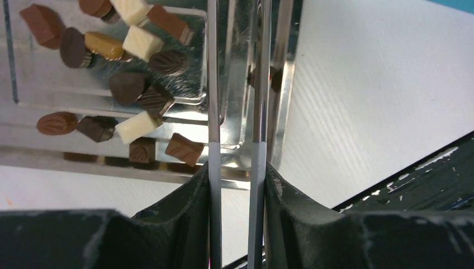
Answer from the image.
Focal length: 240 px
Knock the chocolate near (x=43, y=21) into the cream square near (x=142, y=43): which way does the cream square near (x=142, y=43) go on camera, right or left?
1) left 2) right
2
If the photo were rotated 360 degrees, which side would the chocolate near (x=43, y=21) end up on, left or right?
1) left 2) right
1
